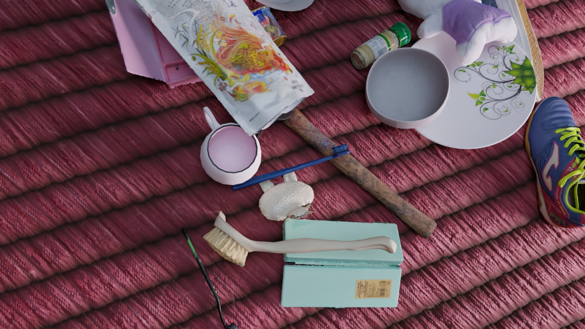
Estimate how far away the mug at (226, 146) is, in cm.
62.4
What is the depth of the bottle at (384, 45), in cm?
72.7
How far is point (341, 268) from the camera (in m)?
0.615
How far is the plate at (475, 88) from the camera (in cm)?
73.1
